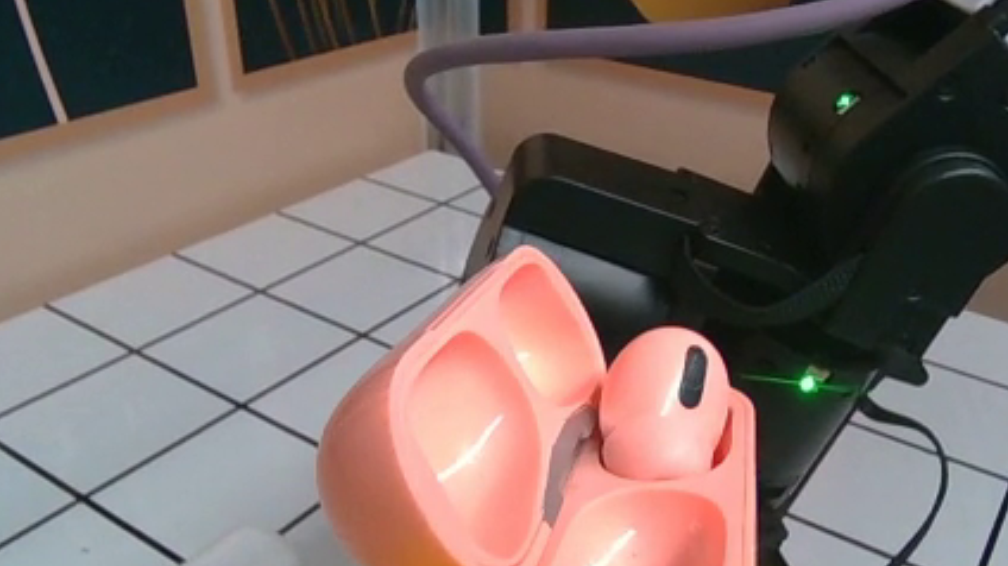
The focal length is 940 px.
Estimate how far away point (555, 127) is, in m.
0.916
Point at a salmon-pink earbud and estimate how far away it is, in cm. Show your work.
Position in the image: (662, 407)
Edge pixels: (600, 404), (728, 404)
Apparent span = 728 - 600 = 128 px
Real span ≈ 1.5 cm
Depth = focal length × real span / apparent span = 940 × 1.5 / 128 = 11.0 cm
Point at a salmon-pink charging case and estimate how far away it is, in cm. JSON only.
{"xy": [467, 436], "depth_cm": 8.9}
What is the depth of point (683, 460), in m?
0.102
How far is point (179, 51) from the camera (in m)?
0.685
